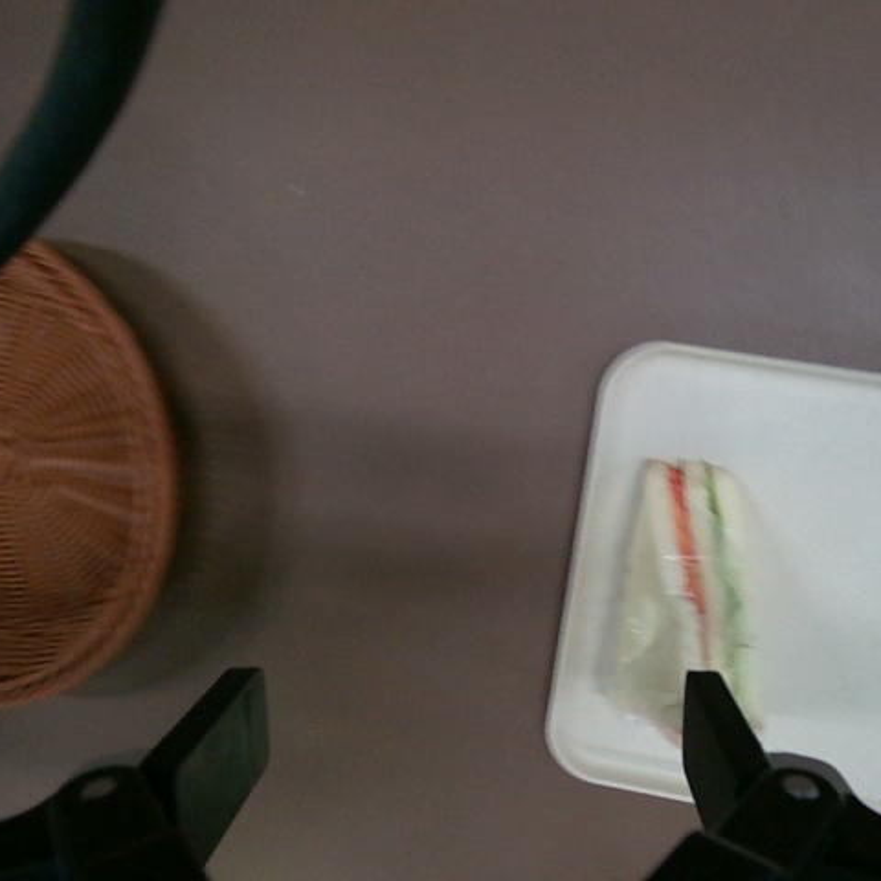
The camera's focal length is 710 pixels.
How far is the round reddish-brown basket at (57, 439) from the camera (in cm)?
39.7
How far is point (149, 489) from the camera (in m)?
0.390
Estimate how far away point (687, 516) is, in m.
0.395
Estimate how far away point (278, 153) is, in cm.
40.2
